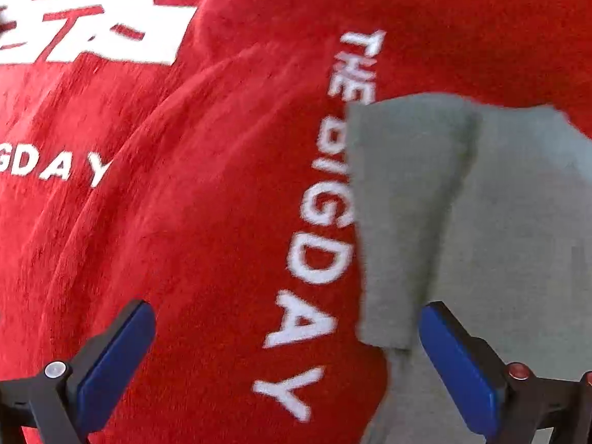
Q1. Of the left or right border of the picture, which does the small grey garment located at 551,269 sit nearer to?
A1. right

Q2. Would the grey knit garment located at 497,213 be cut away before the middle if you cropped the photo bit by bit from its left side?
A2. no

